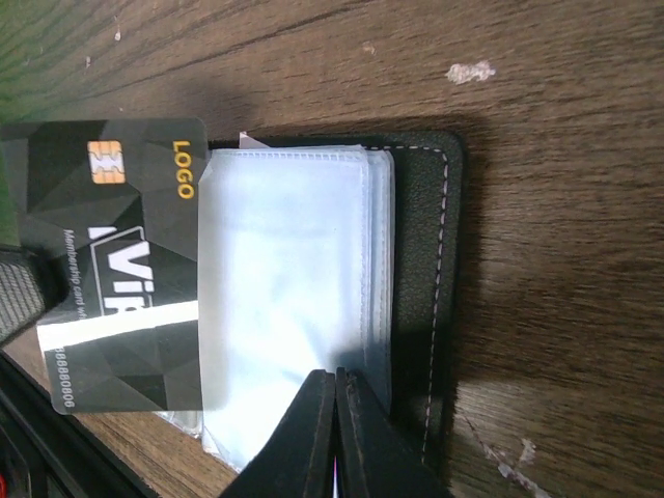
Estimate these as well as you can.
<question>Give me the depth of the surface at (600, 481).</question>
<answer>approx. 6.9 cm</answer>
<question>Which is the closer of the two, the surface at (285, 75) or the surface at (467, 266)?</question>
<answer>the surface at (467, 266)</answer>
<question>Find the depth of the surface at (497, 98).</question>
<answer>approx. 7.5 cm</answer>
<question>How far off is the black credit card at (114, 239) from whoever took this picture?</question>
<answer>approx. 11.0 cm</answer>
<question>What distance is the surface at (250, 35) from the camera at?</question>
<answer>approx. 11.7 cm</answer>
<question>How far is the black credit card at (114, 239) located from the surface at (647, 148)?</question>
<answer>approx. 11.9 cm</answer>
